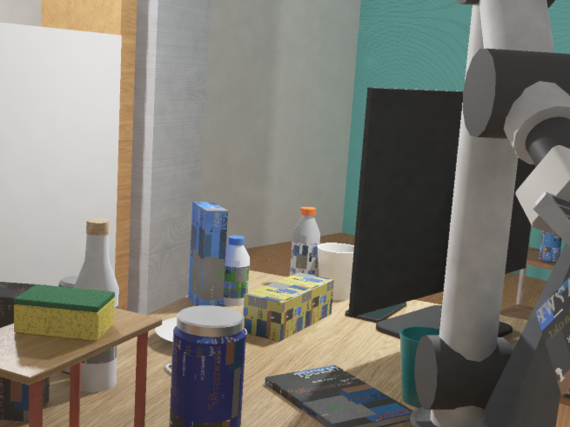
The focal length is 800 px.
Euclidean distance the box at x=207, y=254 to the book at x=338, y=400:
0.45 m.
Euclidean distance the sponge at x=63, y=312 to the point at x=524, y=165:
1.03 m.
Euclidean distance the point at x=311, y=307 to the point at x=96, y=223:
0.49 m.
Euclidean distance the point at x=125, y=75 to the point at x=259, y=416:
2.00 m.
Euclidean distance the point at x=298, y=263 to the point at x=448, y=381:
0.72 m.
